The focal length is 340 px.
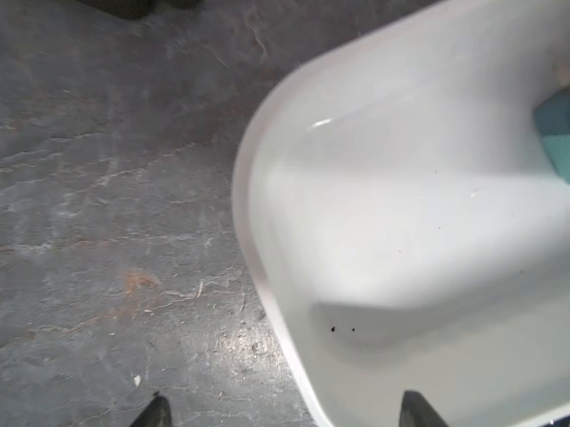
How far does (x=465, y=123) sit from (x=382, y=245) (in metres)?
0.07

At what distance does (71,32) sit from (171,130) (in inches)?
2.52

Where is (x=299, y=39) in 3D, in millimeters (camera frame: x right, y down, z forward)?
(7, -83, 181)

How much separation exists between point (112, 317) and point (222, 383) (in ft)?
0.24

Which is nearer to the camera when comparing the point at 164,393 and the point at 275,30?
the point at 275,30

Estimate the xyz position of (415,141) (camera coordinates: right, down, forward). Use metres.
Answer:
(0.071, -0.036, 0.189)

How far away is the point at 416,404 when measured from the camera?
87 mm

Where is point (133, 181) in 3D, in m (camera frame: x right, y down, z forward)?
(-0.082, -0.016, 0.185)

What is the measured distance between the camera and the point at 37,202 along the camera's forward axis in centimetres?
18.3

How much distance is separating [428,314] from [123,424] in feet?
0.65

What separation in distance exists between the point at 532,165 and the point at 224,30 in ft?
0.59

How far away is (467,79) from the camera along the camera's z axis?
0.19 meters

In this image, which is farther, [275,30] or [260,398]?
[260,398]

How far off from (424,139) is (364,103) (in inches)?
1.49

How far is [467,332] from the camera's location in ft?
0.68

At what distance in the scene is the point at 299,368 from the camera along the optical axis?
0.439ft

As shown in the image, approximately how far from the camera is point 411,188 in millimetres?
192

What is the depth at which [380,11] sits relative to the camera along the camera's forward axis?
0.18 metres

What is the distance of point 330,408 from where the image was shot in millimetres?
144

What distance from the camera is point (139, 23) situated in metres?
0.17
